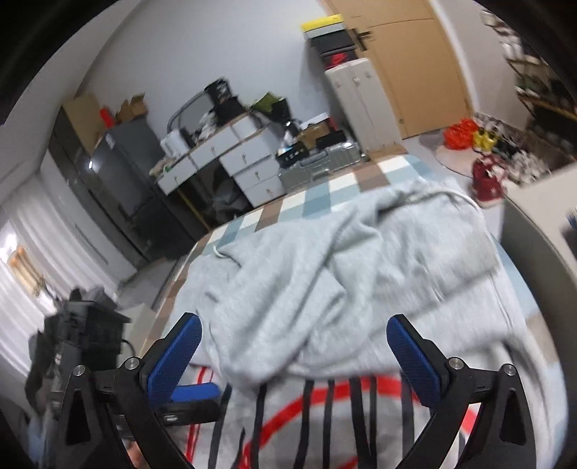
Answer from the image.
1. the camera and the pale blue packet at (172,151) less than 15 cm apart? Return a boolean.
Not in view.
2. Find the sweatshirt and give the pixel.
(343,260)
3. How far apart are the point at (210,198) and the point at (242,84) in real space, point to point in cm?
103.9
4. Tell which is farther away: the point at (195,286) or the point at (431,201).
point at (195,286)
